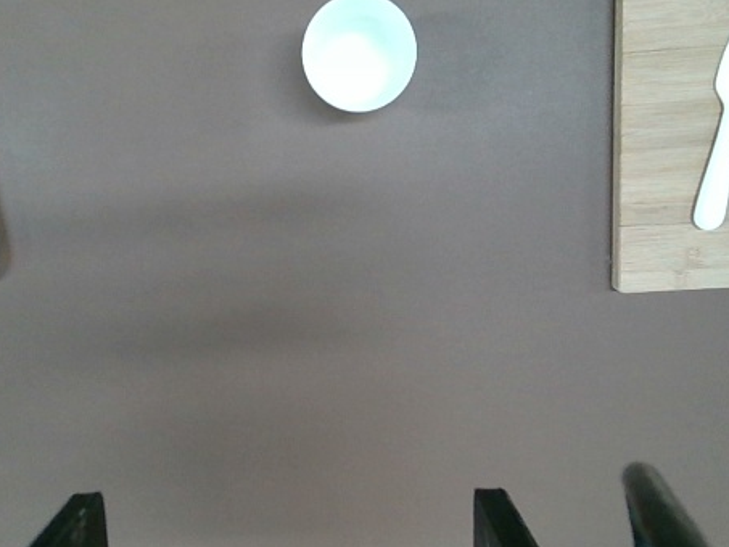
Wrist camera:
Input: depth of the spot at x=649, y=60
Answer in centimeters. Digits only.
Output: 47
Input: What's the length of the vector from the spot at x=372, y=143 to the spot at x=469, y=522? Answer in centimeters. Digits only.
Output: 35
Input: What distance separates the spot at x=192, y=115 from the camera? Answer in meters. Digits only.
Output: 0.50
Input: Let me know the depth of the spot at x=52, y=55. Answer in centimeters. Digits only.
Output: 49
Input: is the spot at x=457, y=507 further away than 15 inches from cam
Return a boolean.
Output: True
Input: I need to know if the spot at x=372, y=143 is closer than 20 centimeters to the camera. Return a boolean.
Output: False
